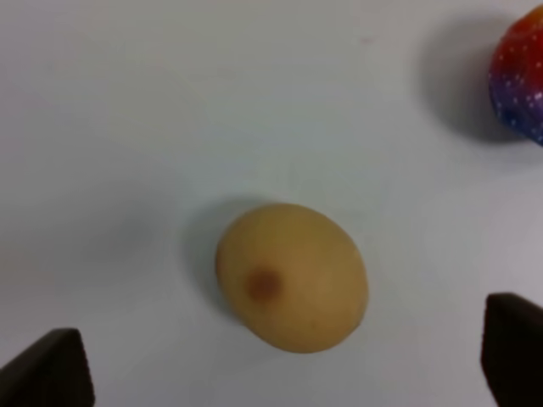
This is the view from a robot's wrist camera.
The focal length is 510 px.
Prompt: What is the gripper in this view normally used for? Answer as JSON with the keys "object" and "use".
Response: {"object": "gripper", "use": "grasping and picking up objects"}

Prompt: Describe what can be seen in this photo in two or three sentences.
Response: A rounded, yellowish-brown object with a darker brown spot rests on a plain, pale surface. Part of a shiny red and dark blue object with light speckles shows at the top right. Two dark, blurry tips reach in at the bottom corners.

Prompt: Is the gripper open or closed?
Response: The gripper is open.

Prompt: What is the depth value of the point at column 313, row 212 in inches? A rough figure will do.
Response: Around 10 inches.

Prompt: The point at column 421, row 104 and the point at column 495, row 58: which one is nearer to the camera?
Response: The point at column 495, row 58.

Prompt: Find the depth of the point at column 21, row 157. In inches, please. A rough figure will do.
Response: Around 12 inches.

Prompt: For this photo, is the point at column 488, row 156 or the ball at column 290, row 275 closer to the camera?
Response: The ball at column 290, row 275.

